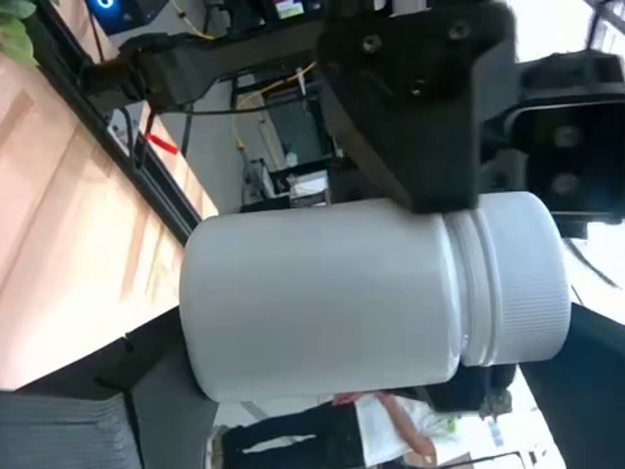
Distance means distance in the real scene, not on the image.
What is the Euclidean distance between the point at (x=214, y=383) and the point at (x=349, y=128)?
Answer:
About 6.7 centimeters.
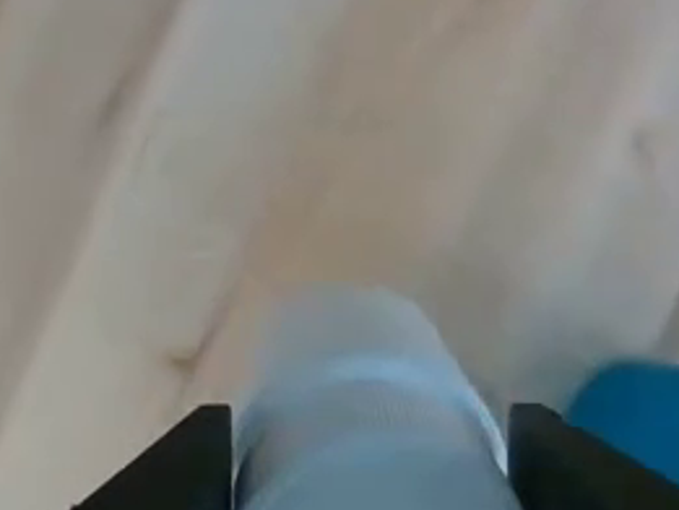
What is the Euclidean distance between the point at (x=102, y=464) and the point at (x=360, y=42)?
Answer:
About 14.7 centimeters.
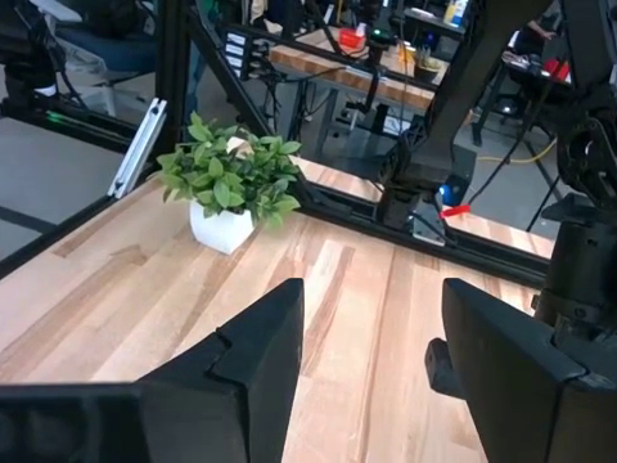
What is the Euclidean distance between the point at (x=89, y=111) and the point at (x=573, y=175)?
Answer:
About 73.2 centimeters.
